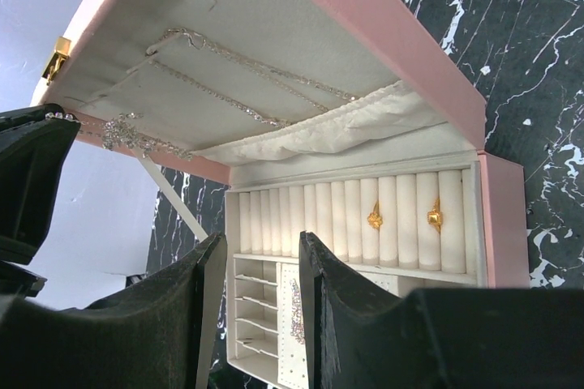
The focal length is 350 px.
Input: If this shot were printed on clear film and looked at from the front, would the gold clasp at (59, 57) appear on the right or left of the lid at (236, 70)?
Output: left
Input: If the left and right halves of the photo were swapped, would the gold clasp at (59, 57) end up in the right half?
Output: yes
